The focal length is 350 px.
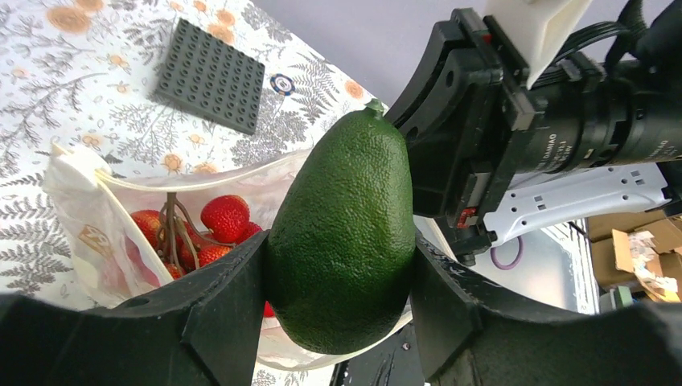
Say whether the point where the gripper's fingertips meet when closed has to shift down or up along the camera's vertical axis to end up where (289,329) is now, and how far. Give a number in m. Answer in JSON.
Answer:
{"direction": "down", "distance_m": 0.029}

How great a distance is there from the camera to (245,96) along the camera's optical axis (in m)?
0.477

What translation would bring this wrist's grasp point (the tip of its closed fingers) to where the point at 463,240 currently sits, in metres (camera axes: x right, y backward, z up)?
(0.143, -0.254, -0.032)

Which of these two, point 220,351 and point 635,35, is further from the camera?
point 635,35

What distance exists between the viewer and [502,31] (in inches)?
6.00

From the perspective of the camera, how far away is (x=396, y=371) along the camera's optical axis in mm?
441

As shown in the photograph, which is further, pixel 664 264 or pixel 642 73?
pixel 664 264

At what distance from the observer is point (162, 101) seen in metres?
0.424

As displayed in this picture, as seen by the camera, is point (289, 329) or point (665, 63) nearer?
point (289, 329)

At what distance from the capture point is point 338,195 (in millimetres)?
110

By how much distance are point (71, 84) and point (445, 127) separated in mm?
416

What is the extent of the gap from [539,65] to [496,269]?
0.570 meters

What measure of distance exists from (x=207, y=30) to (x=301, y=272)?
51.0cm

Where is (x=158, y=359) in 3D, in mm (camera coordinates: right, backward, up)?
(-32, -60, -28)

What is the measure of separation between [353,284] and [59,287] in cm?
32.2

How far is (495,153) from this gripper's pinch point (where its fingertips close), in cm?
8.7

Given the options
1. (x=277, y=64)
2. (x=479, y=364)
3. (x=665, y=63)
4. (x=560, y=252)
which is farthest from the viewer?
(x=560, y=252)

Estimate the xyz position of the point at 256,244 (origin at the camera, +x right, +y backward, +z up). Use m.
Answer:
(-0.031, -0.124, -0.017)

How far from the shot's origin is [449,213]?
204 mm

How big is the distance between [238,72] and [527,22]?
42.5 cm

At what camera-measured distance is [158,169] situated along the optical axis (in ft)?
1.275

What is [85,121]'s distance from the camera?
1.208 ft

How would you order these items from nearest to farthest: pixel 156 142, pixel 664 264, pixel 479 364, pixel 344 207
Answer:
pixel 479 364, pixel 344 207, pixel 156 142, pixel 664 264

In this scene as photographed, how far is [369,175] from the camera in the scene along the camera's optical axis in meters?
0.111

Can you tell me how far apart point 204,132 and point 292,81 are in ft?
0.597

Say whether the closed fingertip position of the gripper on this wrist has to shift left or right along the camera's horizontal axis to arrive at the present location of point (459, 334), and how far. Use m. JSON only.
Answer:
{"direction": "right", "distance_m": 0.030}

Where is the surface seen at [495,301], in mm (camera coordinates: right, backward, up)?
(33, -75, -23)
